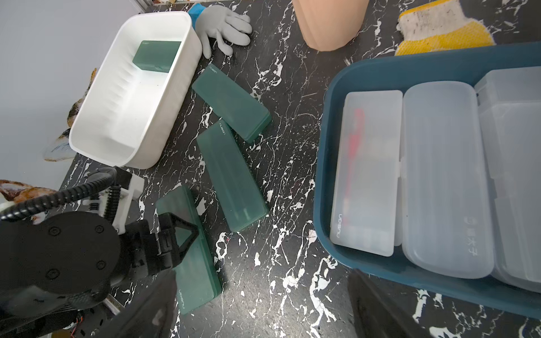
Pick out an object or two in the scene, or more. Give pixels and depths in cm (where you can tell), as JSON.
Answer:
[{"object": "dark teal-blue plastic tub", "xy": [324, 175], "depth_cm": 24.8}, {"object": "frosted clear plastic cases", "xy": [366, 175]}]

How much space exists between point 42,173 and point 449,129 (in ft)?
2.957

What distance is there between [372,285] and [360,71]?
262 millimetres

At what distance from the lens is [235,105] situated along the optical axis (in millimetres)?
372

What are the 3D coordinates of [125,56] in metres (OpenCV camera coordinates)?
(-0.360, -0.281, 0.495)

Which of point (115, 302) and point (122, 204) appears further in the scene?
point (115, 302)

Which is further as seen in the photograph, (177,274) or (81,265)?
(177,274)

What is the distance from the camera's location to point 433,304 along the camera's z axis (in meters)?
0.234

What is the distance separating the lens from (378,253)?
22.0cm

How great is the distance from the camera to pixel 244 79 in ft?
1.357

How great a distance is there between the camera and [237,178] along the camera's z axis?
33.1 cm

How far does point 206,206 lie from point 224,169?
8.3 cm

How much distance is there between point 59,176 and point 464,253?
902mm

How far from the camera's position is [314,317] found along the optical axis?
0.269 metres

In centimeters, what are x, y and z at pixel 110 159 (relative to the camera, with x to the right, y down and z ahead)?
(-32.4, -2.3, 40.3)

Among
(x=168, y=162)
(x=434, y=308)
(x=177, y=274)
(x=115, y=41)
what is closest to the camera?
(x=434, y=308)

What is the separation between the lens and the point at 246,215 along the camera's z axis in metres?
0.310

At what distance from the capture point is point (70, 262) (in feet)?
0.427
